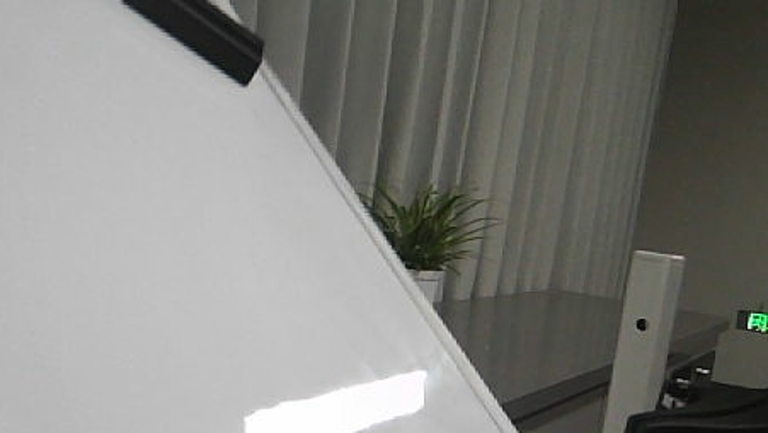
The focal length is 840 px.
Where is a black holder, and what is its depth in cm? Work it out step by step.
Location: (193, 17)
Endpoints: (182, 43), (212, 1)
Apparent size = √((212 - 182)² + (43 - 1)²) = 52 px
True size ≈ 4.6 cm
Distance from the camera = focal length × true size / apparent size = 840 × 4.6 / 52 = 74.3 cm
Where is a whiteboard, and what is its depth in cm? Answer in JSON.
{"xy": [91, 300], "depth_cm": 47.2}
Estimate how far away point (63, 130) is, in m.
0.54
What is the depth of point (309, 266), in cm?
65.2
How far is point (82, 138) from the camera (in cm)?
54.7
